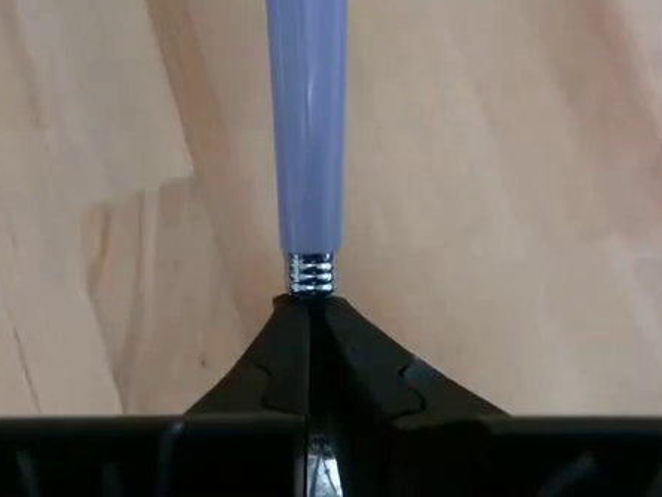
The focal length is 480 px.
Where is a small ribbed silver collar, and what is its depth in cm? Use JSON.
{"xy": [312, 273], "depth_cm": 10.6}
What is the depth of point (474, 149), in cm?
15.1
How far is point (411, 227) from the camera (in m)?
0.152
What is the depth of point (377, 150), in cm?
15.5
